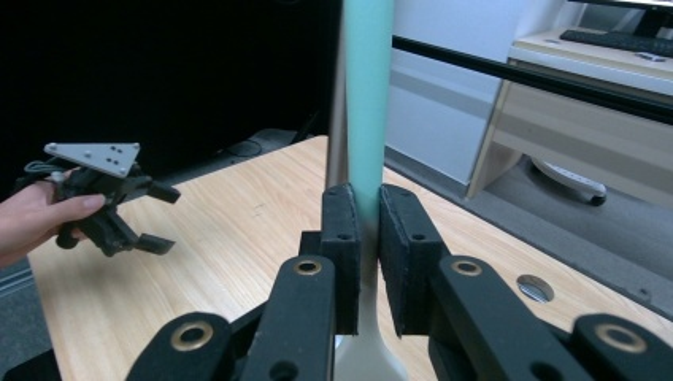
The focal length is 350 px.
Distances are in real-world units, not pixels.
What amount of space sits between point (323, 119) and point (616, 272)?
146.6 centimetres

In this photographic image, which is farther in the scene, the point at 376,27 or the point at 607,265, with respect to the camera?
the point at 607,265

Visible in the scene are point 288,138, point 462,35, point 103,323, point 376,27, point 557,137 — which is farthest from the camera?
point 288,138

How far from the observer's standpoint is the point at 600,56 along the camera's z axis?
1188 millimetres

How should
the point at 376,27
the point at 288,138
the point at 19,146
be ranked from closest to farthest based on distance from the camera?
the point at 376,27
the point at 19,146
the point at 288,138

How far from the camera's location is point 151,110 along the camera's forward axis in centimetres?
142.5

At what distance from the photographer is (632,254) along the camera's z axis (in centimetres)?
147.1

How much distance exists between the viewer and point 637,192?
1249 millimetres

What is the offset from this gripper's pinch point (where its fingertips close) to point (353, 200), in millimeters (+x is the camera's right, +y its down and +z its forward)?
(-4, -4, -17)

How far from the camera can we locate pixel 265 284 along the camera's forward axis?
465 millimetres

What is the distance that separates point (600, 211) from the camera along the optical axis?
1721 mm

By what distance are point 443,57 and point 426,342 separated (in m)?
1.091

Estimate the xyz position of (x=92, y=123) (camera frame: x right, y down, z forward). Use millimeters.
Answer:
(-920, -254, 1296)

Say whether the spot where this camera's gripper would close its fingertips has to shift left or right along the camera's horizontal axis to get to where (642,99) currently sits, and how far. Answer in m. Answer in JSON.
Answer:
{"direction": "right", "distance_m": 0.779}

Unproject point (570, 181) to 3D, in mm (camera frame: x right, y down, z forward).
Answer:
(1217, -43, 1777)

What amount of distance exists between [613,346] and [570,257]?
5.549 ft

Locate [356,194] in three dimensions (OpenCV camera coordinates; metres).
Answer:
(0.006, 0.001, 0.100)

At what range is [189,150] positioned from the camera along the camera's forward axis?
1.627m

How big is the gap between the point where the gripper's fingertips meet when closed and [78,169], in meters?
0.389

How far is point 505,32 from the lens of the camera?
1.354 meters

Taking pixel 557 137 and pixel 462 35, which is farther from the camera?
pixel 462 35

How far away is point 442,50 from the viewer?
4.046 feet

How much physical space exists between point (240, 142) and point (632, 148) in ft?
5.529

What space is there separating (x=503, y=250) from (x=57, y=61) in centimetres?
143.3

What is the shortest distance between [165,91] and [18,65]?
1.499ft

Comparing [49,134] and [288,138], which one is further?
[288,138]

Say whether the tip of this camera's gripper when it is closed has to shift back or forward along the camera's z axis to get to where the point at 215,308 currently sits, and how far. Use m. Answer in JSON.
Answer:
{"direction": "forward", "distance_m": 0.317}
